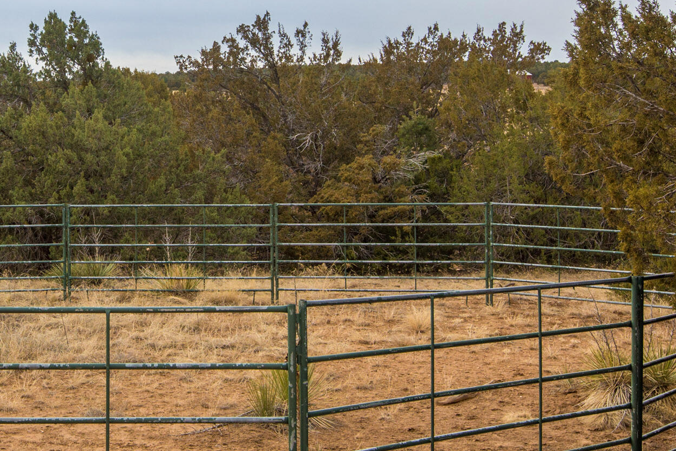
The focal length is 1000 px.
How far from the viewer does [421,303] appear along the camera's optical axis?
596 inches

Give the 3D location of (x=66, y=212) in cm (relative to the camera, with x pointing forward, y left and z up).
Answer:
(1406, 390, 17)

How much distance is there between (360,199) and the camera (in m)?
21.0

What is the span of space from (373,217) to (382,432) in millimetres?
12284

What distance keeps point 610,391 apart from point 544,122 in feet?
45.5

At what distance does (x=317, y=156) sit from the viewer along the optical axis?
23.2 m

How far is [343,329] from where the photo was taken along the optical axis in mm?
13280

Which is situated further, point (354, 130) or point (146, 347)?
point (354, 130)

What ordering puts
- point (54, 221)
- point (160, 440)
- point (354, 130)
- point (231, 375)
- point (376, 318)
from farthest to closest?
point (354, 130) > point (54, 221) > point (376, 318) > point (231, 375) > point (160, 440)

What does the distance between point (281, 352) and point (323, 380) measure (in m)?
1.43

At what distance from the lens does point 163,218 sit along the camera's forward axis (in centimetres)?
1915

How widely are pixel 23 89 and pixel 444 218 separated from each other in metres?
9.25

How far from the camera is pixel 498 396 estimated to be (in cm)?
1015

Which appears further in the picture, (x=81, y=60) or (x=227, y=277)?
(x=81, y=60)

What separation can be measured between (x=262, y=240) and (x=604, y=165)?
11875 millimetres

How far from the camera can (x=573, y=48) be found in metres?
11.4

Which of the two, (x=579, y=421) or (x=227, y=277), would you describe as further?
(x=227, y=277)

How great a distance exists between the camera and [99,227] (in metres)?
16.0

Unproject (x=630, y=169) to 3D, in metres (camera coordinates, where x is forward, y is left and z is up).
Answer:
(9.33, -2.48, 0.51)

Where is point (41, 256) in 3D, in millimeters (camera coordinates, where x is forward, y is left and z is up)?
(18646, 5639, -619)

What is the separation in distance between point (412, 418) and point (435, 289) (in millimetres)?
7528

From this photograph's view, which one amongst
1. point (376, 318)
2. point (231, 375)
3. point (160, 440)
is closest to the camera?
point (160, 440)

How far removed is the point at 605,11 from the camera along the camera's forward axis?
9.54m
